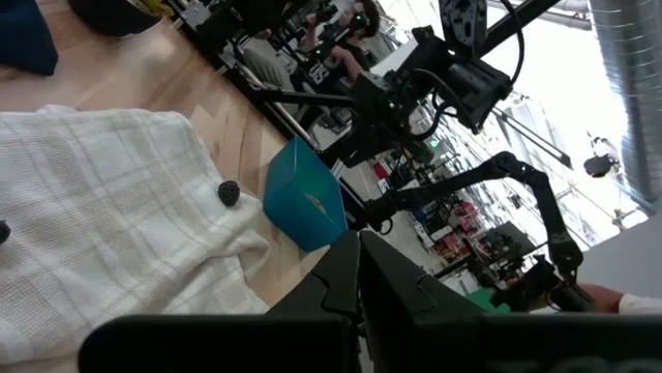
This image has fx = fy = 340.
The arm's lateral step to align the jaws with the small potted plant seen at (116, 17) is 26.5 cm to the left.
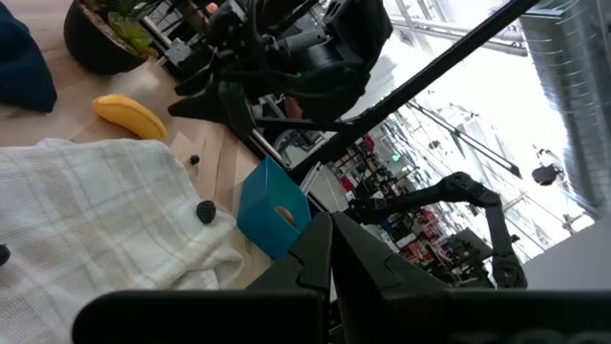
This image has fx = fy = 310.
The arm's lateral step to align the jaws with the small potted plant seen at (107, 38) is 26.7 cm to the left.
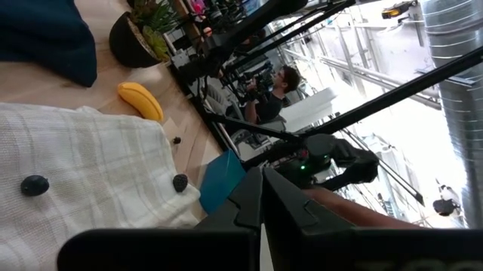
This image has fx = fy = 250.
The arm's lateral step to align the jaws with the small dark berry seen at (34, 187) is 15.6 cm to the left.
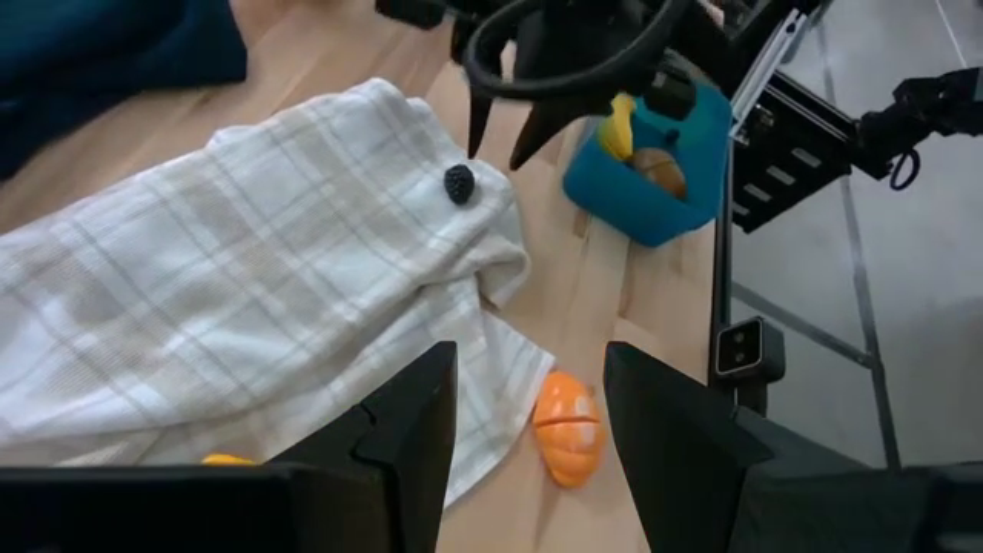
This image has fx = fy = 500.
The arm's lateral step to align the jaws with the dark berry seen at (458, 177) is 3.7 cm to the left.
